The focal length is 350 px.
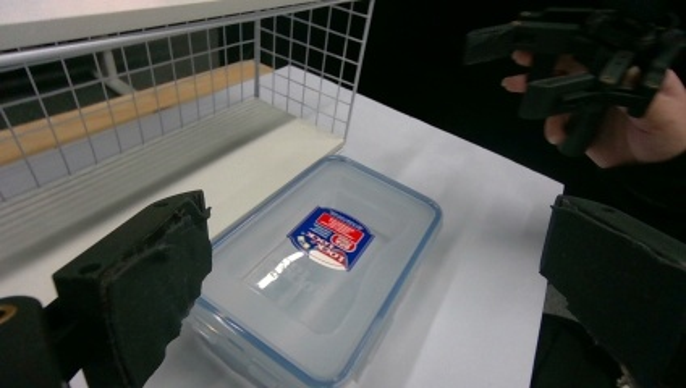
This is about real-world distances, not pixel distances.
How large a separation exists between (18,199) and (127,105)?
0.686ft

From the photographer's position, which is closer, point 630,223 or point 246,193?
point 630,223

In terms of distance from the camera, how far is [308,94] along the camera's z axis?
579mm

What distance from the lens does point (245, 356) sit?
0.635ft

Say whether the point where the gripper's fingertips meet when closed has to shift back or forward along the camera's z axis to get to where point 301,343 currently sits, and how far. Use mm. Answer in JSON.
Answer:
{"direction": "forward", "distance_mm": 82}

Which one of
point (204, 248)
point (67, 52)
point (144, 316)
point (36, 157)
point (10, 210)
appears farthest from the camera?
point (36, 157)

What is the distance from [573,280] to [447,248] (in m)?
0.292

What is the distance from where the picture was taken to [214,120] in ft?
1.459

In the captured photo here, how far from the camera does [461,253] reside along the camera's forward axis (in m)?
0.364

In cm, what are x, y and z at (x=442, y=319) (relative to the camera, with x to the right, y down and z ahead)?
(8.5, 10.7, 30.0)

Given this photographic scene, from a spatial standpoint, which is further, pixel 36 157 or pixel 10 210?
pixel 36 157

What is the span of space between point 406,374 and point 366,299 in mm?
82

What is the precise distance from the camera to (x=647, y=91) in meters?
0.222

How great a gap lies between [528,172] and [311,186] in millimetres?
372

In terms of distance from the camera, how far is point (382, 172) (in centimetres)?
44.9

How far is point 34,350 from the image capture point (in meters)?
0.048

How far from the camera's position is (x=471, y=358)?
27.7 cm

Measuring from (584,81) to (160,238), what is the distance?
0.262 metres

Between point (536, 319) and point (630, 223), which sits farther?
point (536, 319)

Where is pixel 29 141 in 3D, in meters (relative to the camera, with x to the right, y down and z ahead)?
(-0.341, -0.058, 0.379)

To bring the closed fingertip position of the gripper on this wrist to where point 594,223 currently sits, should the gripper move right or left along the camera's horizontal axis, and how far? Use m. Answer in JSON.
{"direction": "right", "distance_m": 0.046}

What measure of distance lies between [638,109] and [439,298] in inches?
8.01

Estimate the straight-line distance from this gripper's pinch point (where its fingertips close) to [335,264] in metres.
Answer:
0.131

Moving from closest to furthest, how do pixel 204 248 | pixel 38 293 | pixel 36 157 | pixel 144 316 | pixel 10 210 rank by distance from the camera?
pixel 144 316
pixel 204 248
pixel 38 293
pixel 10 210
pixel 36 157

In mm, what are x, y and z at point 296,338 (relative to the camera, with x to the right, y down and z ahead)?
(-26, 81, 197)

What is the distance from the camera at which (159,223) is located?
7.3cm

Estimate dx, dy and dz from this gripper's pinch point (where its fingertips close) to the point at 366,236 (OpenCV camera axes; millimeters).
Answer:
(8, 24, 148)
